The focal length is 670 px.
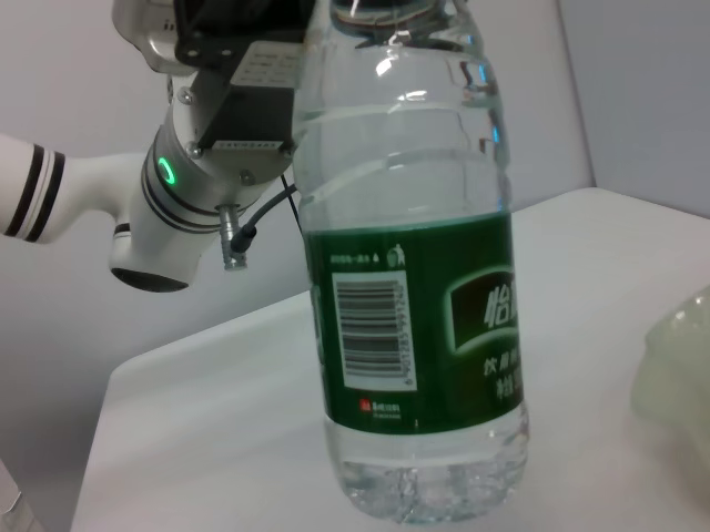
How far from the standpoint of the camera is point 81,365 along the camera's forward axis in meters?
0.760

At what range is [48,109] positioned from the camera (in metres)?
0.687

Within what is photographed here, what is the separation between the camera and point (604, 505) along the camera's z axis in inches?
13.76

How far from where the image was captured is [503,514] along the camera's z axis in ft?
1.197

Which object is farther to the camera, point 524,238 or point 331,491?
point 524,238

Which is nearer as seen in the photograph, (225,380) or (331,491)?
(331,491)

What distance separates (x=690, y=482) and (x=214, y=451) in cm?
32.5

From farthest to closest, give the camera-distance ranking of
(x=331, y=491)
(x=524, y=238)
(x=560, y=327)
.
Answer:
(x=524, y=238) → (x=560, y=327) → (x=331, y=491)

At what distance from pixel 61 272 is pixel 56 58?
0.724 ft

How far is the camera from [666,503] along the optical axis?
13.35 inches

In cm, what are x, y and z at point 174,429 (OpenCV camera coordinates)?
(-15.5, 13.4, 56.0)

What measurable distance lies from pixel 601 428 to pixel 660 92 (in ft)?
1.232

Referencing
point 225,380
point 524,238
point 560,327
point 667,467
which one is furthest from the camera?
point 524,238

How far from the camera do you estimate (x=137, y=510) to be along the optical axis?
0.469m

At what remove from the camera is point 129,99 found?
702mm

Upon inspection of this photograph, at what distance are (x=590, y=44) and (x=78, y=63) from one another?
1.735 feet

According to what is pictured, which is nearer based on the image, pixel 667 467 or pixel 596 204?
pixel 667 467

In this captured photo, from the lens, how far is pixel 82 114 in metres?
0.697

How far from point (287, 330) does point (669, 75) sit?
432mm

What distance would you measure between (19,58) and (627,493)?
657mm

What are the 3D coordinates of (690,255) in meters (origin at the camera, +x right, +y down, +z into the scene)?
(0.279, -0.011, 0.577)

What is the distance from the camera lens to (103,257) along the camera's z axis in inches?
28.88

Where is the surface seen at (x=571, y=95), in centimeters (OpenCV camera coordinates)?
(24.3, -20.0, 78.5)
